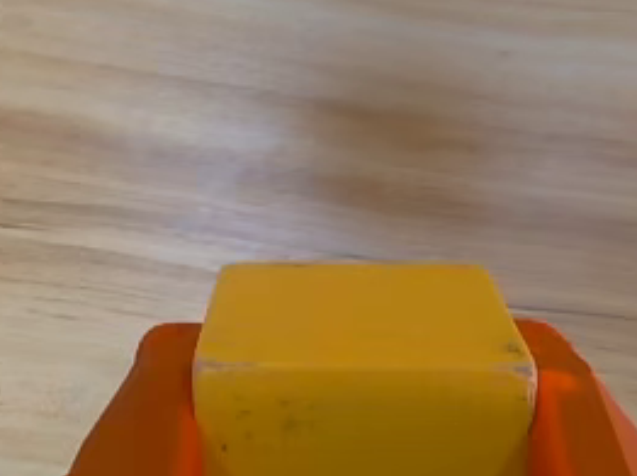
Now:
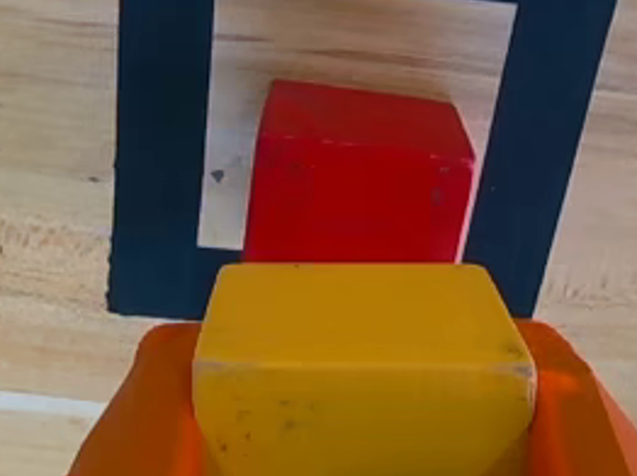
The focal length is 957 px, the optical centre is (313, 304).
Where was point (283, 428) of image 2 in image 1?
moved
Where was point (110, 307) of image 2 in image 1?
out of view
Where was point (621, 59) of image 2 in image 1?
out of view
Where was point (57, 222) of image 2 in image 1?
out of view
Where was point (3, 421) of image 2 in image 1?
out of view
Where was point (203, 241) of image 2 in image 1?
out of view
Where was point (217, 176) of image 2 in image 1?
out of view
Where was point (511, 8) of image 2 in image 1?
out of view
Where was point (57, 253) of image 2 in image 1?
out of view
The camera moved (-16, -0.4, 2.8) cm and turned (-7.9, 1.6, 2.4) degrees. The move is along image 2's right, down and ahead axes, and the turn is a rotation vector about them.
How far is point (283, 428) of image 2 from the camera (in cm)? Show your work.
Same point in image 1: it moved, so can't triangulate
Depth ≈ 12.0 cm
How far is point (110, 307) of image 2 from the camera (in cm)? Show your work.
Same point in image 1: out of view, so can't triangulate
Depth ≈ 23.1 cm
